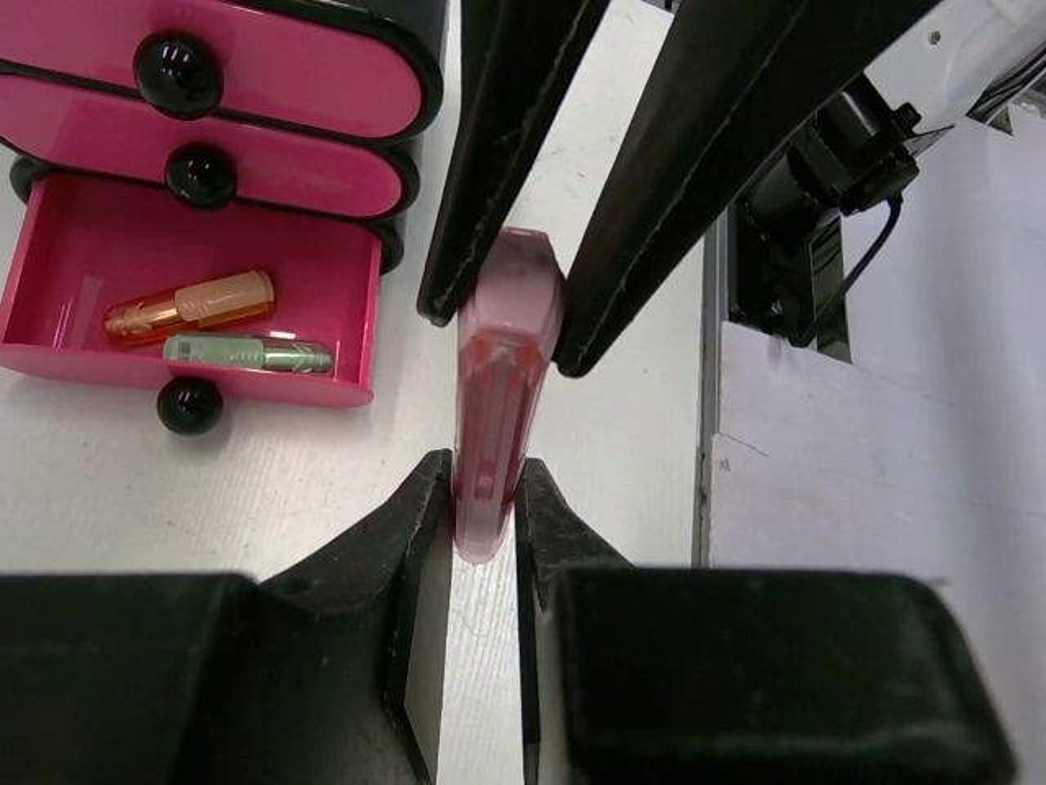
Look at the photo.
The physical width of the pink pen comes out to 1.1 centimetres.
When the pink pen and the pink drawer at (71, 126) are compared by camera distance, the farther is the pink drawer.
